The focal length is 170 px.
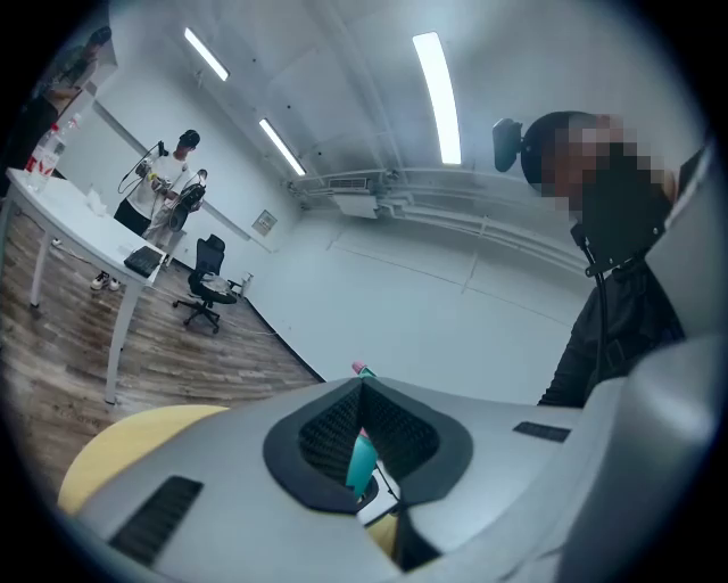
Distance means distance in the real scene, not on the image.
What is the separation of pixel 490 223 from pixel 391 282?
5.658 feet

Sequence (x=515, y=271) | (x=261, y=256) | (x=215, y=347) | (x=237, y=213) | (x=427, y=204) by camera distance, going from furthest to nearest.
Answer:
1. (x=261, y=256)
2. (x=237, y=213)
3. (x=427, y=204)
4. (x=515, y=271)
5. (x=215, y=347)

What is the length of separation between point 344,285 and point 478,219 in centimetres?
243.8

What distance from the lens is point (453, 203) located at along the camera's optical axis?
8.960ft

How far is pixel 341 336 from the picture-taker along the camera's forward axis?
2.79 metres

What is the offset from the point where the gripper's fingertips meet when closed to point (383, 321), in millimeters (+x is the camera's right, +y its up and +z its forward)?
(324, -450, 2506)

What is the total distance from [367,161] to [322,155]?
1.11 m

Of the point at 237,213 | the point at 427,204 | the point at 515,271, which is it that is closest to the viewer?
the point at 515,271

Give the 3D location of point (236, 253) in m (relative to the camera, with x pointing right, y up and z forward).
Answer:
(-3.383, 0.964, 3.923)

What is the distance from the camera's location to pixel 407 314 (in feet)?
8.24

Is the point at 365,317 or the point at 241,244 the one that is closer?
the point at 365,317

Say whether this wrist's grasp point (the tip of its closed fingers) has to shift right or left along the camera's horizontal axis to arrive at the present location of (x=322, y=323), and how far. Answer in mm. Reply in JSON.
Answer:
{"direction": "left", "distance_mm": 740}

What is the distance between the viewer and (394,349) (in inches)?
93.75

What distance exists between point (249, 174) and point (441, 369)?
226.72 inches

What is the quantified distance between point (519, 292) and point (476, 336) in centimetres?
95.5

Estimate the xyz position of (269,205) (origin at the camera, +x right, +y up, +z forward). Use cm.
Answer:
(-260.8, 234.3, 415.1)

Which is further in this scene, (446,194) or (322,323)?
(322,323)

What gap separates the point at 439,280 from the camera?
252.9 cm

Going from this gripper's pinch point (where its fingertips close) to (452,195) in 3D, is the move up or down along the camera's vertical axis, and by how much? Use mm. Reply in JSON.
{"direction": "up", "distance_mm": 1551}

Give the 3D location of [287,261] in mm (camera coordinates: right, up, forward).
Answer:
(-1979, 738, 4250)

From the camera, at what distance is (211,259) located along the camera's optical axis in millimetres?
2064

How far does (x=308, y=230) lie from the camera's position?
4442 mm

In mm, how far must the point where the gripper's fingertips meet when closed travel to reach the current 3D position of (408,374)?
2409

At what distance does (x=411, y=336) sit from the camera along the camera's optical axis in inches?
93.08

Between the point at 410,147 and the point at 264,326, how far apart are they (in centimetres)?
454.2

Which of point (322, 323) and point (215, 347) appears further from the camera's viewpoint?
point (322, 323)

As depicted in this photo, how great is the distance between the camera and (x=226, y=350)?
1759 mm
